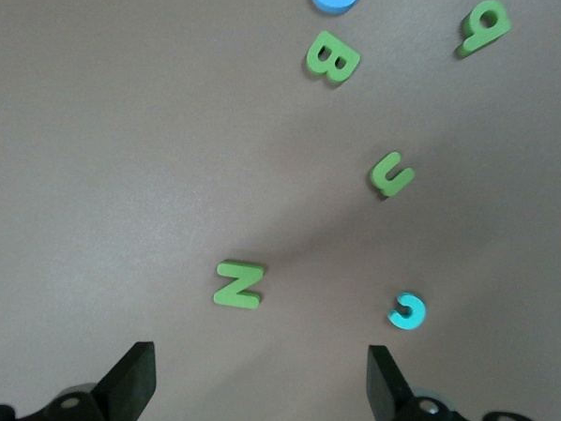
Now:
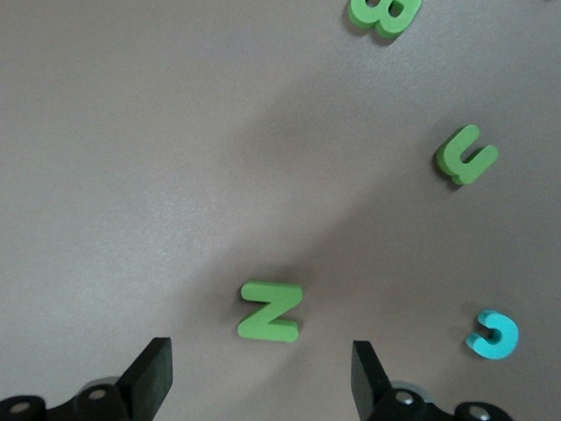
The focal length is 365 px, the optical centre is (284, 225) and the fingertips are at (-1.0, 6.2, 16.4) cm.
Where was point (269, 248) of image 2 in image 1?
[240, 237]
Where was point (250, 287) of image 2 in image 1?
[224, 266]
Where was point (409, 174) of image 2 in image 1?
[349, 187]
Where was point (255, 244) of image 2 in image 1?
[229, 233]
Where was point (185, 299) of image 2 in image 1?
[175, 273]
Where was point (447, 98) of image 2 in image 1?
[379, 130]
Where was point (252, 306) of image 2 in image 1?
[225, 280]
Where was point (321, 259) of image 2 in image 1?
[279, 247]
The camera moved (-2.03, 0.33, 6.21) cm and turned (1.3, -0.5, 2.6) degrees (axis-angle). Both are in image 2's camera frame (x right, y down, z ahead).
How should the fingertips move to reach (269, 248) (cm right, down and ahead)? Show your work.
Match in image 1: (240, 237)
Lens distortion: small
With the camera's turn undone = (240, 237) rotated by (-1.3, 0.5, -2.6) degrees = (244, 247)
Parallax in x = 244 - 269 = -25 px
Pixels from centre = 244 - 284 = -40 px
Depth = (focal length × move right - pixels from centre × move ahead) / parallax = (365 × (-2.03) - (-40) × 6.21) / (-25) = (-740.95 - (-248.4)) / (-25) = -492.55 / (-25) = 19.7 cm
Right of the camera = (x - centre x) × depth / focal length = (269 - 284) × 19.7 / 365 = -0.8 cm
Down from the camera = (y - centre y) × depth / focal length = (248 - 225) × 19.7 / 365 = 1.2 cm
Offset = (right, down, depth) - fingertips = (-0.8, 1.2, 19.7) - (-1.0, 6.2, 16.4) = (0.2, -5.0, 3.3) cm
Would the fingertips close on that exact spot? no
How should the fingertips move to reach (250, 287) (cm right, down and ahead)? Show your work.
Match in image 1: (224, 266)
Lens distortion: small
With the camera's turn undone = (224, 266) rotated by (-1.3, 0.5, -2.6) degrees = (229, 277)
Parallax in x = 229 - 250 = -21 px
Pixels from centre = 229 - 284 = -55 px
Depth = (focal length × move right - pixels from centre × move ahead) / parallax = (365 × (-2.03) - (-55) × 6.21) / (-21) = (-740.95 - (-341.55)) / (-21) = -399.4 / (-21) = 19.0 cm
Right of the camera = (x - centre x) × depth / focal length = (250 - 284) × 19.0 / 365 = -1.8 cm
Down from the camera = (y - centre y) × depth / focal length = (287 - 225) × 19.0 / 365 = 3.2 cm
Offset = (right, down, depth) - fingertips = (-1.8, 3.2, 19.0) - (-1.0, 6.2, 16.4) = (-0.8, -3.0, 2.6) cm
Would the fingertips close on that exact spot? no
